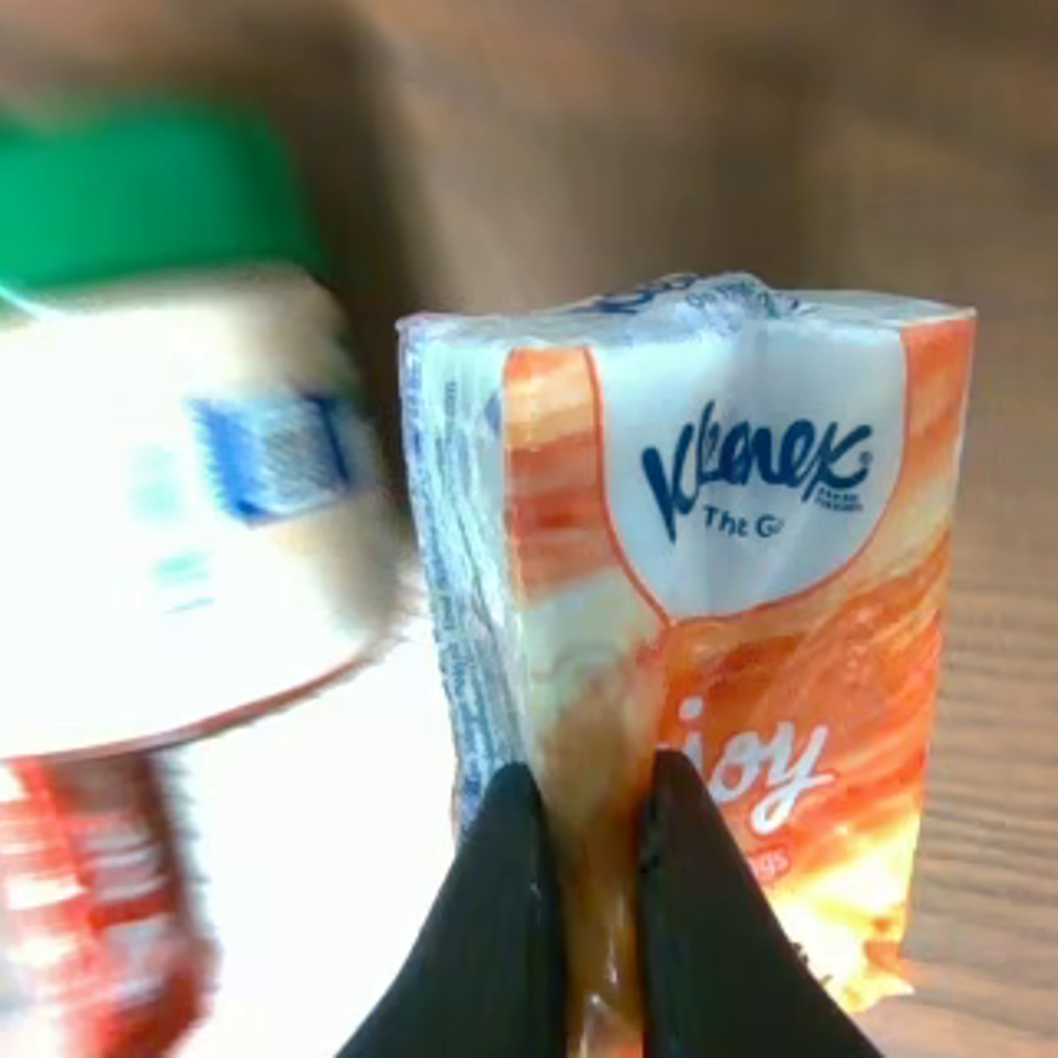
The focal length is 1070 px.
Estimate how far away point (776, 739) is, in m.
0.095
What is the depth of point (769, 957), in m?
0.062
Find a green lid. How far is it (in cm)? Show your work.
Location: (133, 189)
Edges: (73, 114), (96, 281)
Size in pixels = √((96 − 73)² + (281 − 114)²) = 169 px
Real size ≈ 2.2 cm
Distance from the camera = focal length × real size ÷ size in pixels = 1070 × 2.2 ÷ 169 = 13.9 cm
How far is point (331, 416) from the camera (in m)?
0.155
